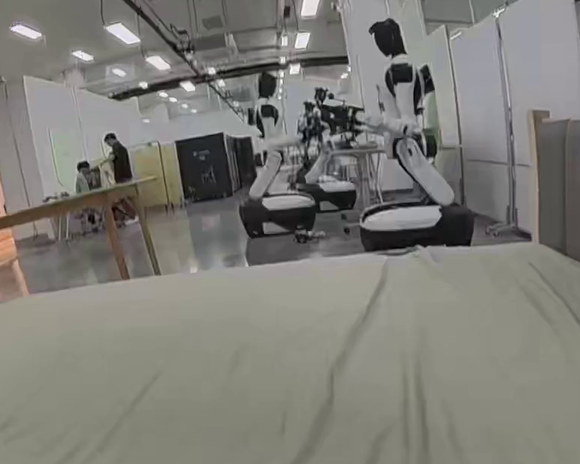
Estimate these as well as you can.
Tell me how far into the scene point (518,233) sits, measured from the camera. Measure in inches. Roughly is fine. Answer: Roughly 124 in from the viewpoint.
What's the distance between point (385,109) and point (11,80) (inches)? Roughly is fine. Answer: ~260 in
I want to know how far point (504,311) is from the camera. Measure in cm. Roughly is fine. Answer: Estimated at 67 cm.
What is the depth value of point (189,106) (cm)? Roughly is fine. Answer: The depth is 815 cm.
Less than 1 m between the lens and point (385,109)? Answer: No.
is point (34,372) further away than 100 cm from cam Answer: No.
